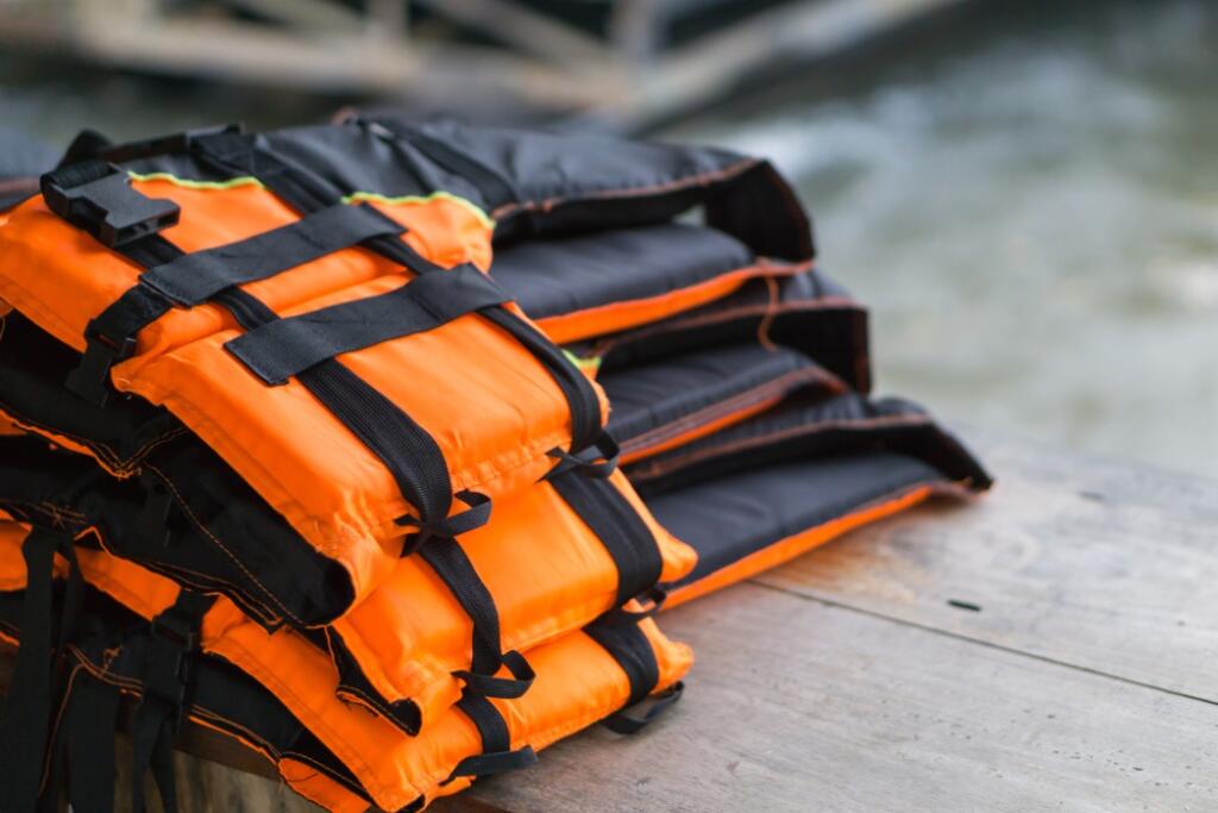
### For this image, determine the depth of the black nylon strap at x=397, y=250. Use centimeters.
approx. 126 centimeters

### How much distance separates the camera from the plastic buckle at x=108, y=207, in centimeters?
approx. 120 centimeters

